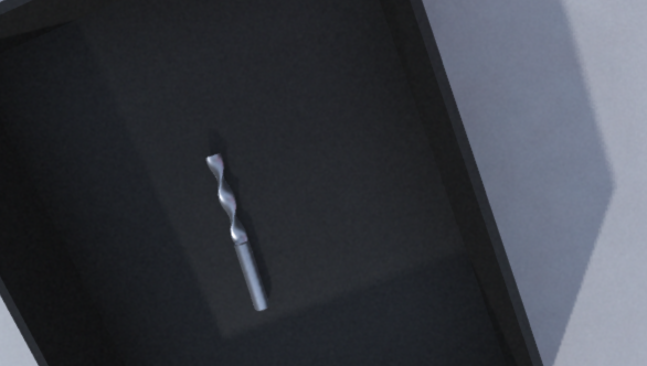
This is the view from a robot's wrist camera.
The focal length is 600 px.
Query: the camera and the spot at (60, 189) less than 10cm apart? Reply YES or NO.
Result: NO
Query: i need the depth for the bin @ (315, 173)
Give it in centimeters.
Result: About 23cm
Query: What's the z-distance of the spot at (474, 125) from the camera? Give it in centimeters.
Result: About 23cm
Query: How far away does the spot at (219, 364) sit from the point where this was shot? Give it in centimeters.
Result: About 25cm
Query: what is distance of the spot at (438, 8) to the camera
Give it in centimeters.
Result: About 23cm
